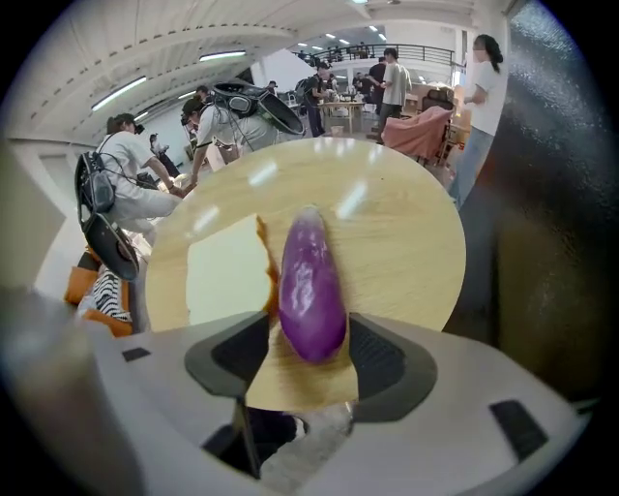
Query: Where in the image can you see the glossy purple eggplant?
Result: (310, 277)
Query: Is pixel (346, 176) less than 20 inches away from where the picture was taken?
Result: yes
